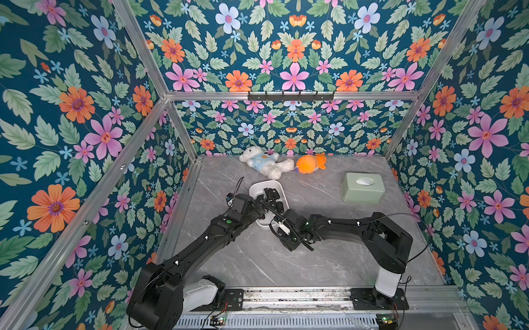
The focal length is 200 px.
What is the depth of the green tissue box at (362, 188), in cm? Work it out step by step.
True size ≈ 15.4 cm
Opposite edges: (361, 203), (363, 172)
Size in the image = sqrt((363 - 361)^2 + (203 - 172)^2) = 31 px
Distance from the camera = focal length * true size / size in the image = 200 * 15.4 / 31 = 99.4 cm
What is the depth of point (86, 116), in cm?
58.9
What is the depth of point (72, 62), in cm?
55.7
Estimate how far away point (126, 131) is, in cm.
74.5
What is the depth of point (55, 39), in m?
0.513
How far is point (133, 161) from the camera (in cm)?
78.2
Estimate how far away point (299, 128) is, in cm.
112.3
